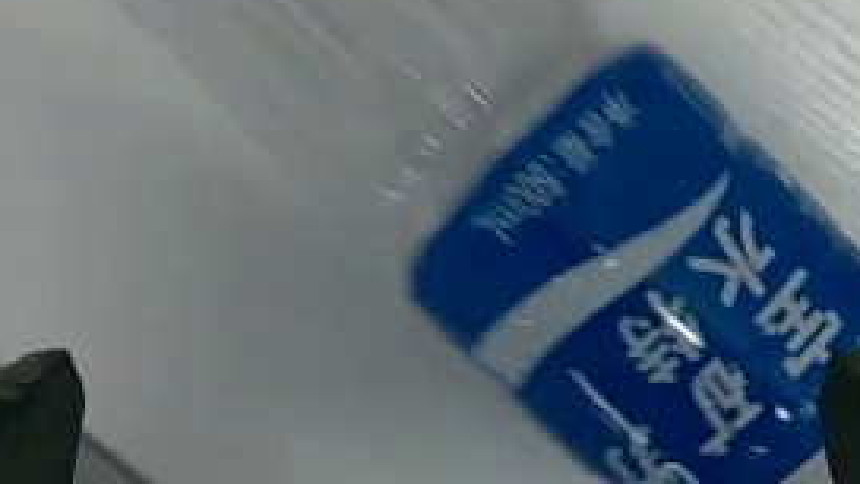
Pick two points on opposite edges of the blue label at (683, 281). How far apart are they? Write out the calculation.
Physical size ≈ 5.7 cm
Edges: (544, 421), (788, 177)
Apparent size = √((788 − 544)² + (421 − 177)²) = 345 px
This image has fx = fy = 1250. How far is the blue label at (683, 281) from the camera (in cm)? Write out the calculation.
Depth = focal length × physical size ÷ apparent size = 1250 × 5.7 ÷ 345 = 20.7 cm
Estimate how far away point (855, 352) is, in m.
0.142
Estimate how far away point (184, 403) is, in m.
0.279
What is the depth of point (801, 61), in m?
0.249
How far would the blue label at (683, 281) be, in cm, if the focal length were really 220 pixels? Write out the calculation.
Depth = focal length × physical size ÷ apparent size = 220 × 5.7 ÷ 345 = 3.6 cm
